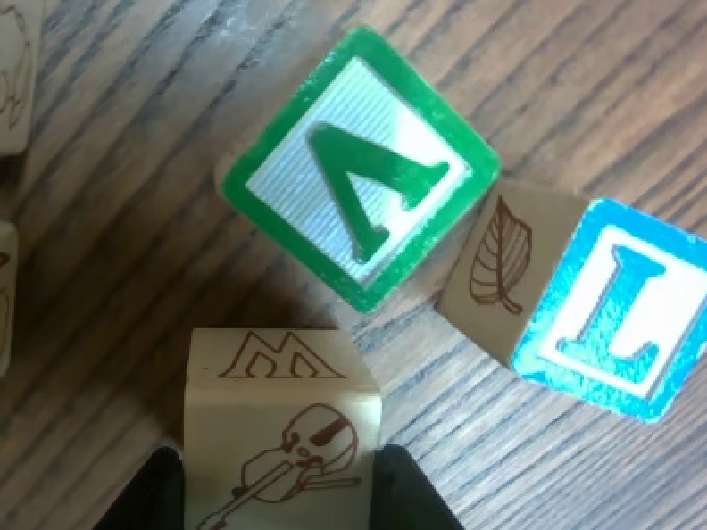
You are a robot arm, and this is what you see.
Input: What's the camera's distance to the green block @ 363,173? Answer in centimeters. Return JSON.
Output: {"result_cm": 7.9}
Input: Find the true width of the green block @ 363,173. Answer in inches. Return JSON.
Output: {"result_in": 1.1}
